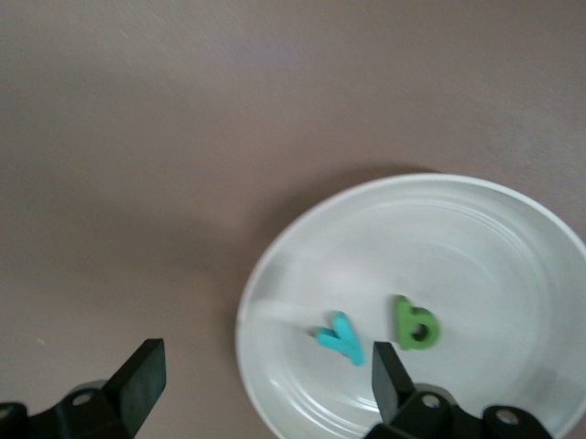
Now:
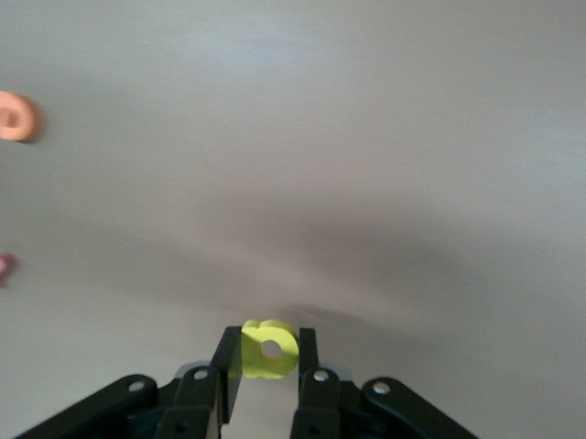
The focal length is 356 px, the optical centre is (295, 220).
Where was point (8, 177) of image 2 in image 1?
out of view
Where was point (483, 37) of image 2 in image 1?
out of view
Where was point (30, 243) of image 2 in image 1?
out of view
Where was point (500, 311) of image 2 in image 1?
[7, 181]
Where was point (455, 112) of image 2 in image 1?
out of view
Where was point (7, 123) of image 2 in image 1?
out of view
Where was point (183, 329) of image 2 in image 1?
out of view
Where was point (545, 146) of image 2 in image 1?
out of view
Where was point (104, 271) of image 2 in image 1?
out of view
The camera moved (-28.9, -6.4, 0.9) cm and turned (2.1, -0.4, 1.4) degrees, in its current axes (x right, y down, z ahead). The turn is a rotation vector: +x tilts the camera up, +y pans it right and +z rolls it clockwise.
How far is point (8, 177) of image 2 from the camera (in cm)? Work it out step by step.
Match in image 1: out of view, so can't triangulate
Estimated depth ≈ 20.5 cm
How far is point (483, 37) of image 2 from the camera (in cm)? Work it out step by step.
Match in image 1: out of view, so can't triangulate
Estimated depth ≈ 17.1 cm
